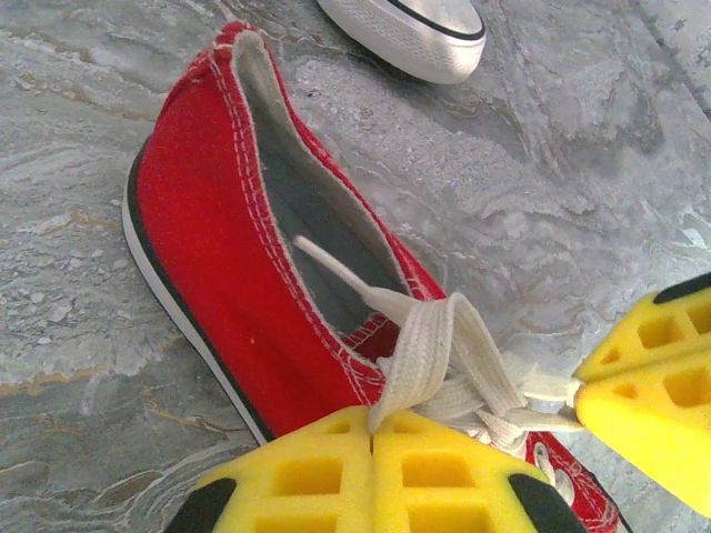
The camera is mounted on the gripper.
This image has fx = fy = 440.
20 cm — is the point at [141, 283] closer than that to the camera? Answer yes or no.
Yes
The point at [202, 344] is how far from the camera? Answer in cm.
13.5
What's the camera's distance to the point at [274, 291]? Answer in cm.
10.7
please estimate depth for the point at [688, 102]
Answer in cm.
50.8
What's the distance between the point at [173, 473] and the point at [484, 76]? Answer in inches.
11.7
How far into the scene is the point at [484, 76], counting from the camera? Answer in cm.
30.2
